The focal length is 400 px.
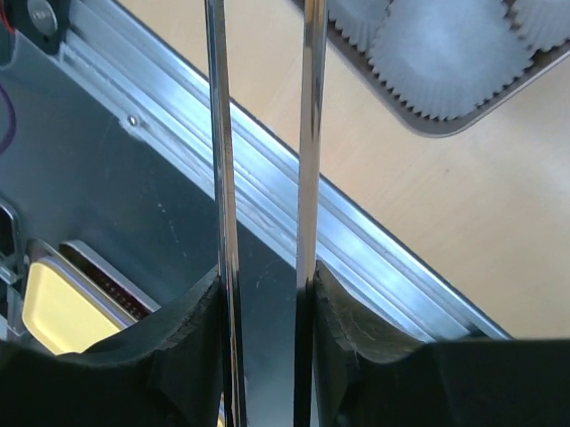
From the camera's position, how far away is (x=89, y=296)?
0.449 metres

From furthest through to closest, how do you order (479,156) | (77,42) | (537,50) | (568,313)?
(77,42) > (568,313) > (479,156) > (537,50)

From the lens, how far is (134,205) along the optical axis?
40.0cm

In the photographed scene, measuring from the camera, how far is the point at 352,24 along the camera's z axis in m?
0.199

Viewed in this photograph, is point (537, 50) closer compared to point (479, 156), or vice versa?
point (537, 50)

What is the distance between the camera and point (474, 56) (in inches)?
7.63

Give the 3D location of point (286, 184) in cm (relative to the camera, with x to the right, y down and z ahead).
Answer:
(0.1, -2.2, 30.6)

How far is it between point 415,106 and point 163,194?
9.80 inches

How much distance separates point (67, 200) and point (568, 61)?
0.468m

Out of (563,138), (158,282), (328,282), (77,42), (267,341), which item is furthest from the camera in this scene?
(158,282)

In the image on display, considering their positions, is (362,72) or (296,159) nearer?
(362,72)

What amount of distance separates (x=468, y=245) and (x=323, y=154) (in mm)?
115

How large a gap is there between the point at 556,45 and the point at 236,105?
19.3cm

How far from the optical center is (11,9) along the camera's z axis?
1.091ft

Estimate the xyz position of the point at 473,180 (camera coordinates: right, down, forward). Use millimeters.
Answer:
(115, -20, 241)

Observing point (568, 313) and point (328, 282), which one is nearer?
point (328, 282)

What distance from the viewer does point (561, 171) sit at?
21.7 centimetres

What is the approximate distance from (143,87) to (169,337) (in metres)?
0.286

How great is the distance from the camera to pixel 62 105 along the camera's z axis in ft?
1.221

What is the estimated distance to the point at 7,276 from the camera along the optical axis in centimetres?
62.4

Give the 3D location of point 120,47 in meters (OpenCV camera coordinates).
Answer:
(-0.128, -0.129, 0.309)

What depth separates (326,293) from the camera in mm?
107

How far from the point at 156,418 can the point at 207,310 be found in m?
0.038
